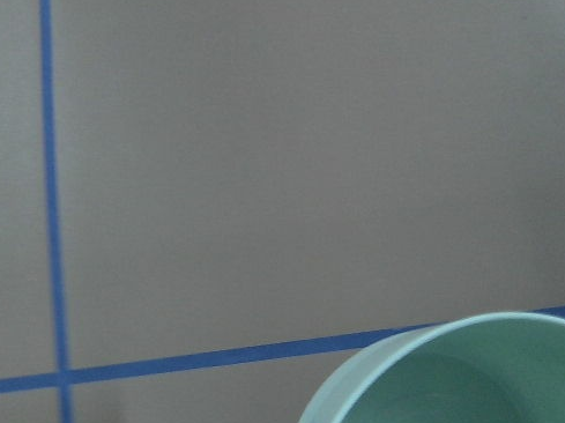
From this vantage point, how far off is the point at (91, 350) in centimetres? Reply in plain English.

About 36.8 centimeters from the camera.

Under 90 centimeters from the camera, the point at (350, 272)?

Yes.

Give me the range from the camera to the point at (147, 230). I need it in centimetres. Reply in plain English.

Close to 38.5 centimeters.

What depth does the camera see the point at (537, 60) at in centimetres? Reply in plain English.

I'd estimate 37.8 centimeters.

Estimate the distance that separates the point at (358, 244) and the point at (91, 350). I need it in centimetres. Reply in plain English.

Estimated: 20.0 centimeters.

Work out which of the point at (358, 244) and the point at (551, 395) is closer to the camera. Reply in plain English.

The point at (551, 395) is nearer the lens.

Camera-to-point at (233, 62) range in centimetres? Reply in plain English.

Estimated at 41.1 centimeters.

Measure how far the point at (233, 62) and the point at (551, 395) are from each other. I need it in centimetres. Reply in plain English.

Best guess: 30.8 centimeters.

